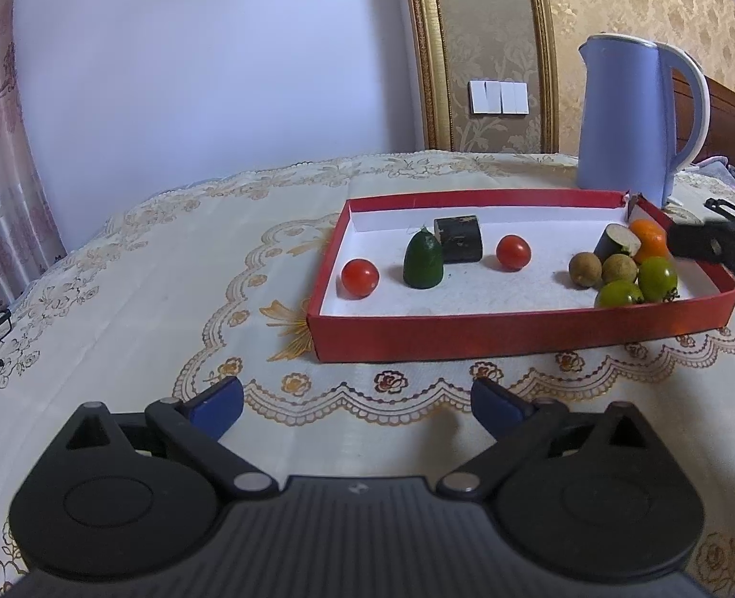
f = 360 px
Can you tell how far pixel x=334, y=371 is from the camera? Looking through the camera, pixel x=334, y=371 is about 19.9cm away.
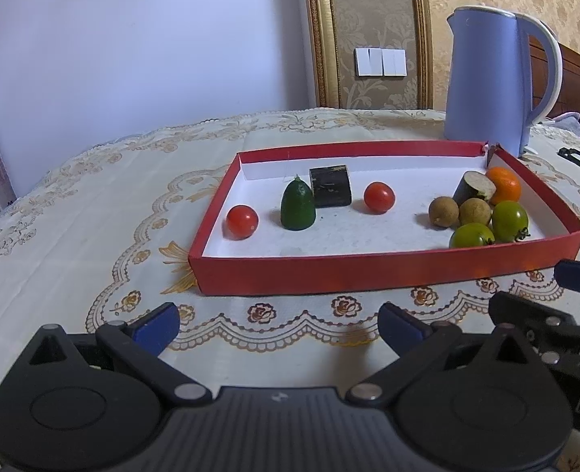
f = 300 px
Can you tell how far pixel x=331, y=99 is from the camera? Looking through the camera, pixel x=331, y=99 is about 82.8cm away.
